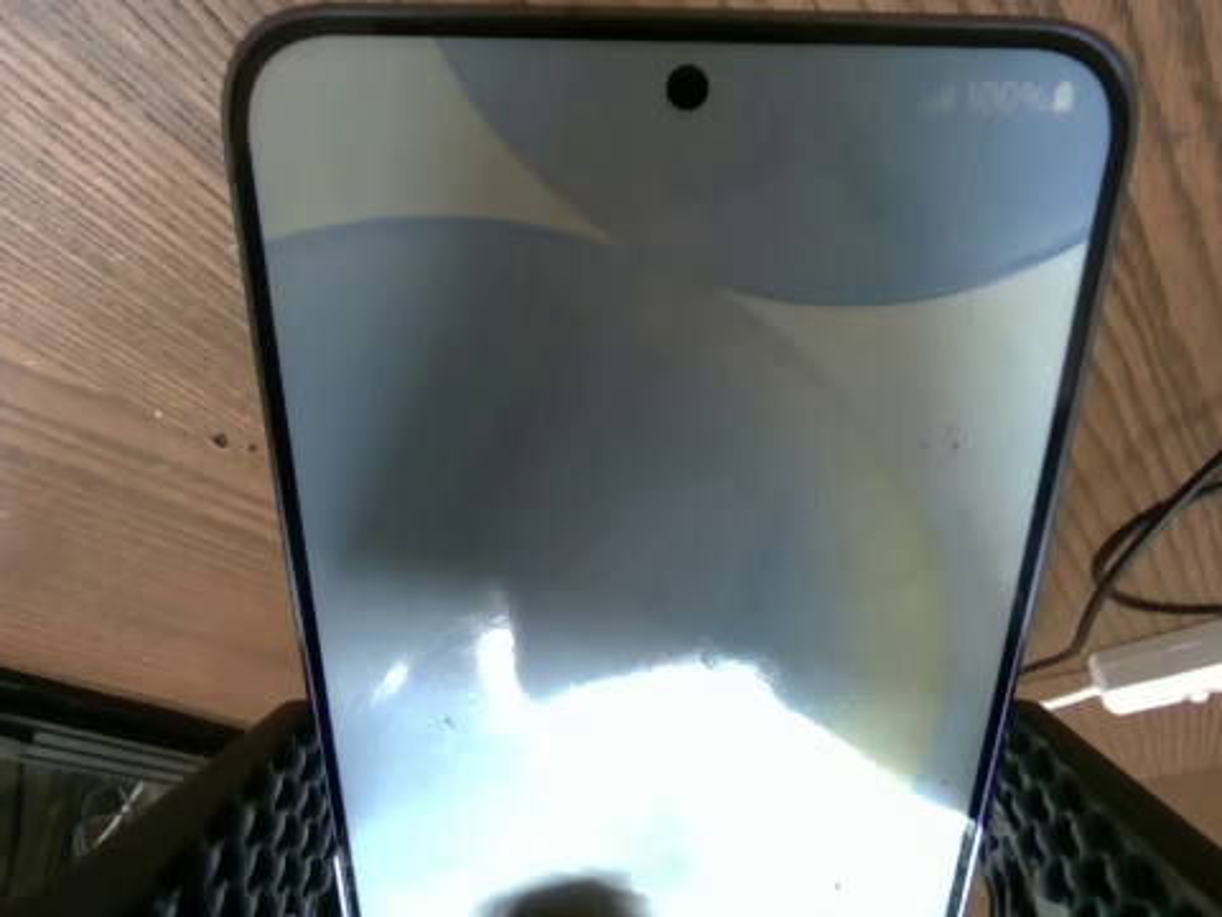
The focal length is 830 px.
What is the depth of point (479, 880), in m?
0.10
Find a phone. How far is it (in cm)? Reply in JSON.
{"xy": [673, 258], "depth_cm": 6.7}
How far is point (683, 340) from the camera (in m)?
0.07
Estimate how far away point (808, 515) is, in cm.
7.6
